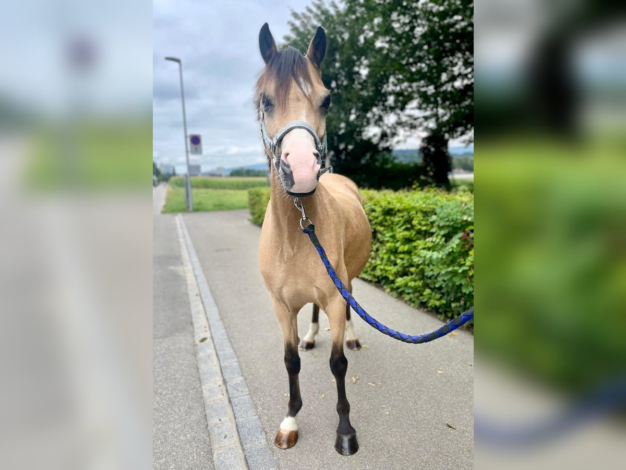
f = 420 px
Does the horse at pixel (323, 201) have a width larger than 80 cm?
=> nope
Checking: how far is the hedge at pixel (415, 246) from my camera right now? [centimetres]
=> 338
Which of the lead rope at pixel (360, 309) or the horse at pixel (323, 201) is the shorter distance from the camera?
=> lead rope
